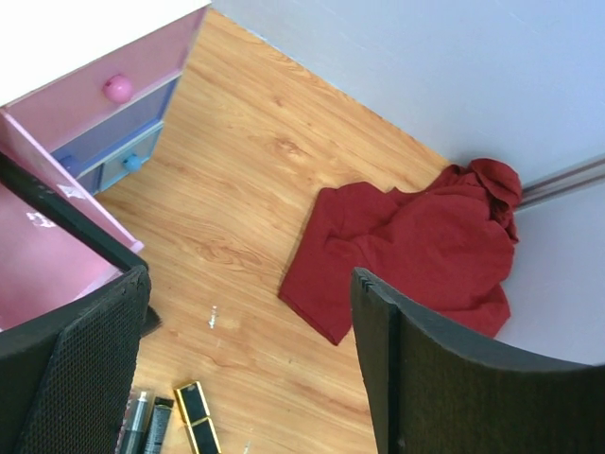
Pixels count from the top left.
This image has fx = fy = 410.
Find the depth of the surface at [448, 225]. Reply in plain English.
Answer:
The depth is 631 mm.
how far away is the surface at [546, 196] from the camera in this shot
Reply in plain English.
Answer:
Looks like 721 mm.
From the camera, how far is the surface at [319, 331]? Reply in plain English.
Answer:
Around 510 mm.
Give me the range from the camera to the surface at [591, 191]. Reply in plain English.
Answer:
663 mm from the camera.
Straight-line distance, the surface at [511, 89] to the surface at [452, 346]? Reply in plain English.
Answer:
Somewhere around 613 mm.
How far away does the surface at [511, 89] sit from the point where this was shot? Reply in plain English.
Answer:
About 589 mm.
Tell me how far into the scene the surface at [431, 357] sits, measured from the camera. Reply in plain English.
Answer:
78 mm or so.
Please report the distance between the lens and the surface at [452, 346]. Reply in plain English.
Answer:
79 mm from the camera.
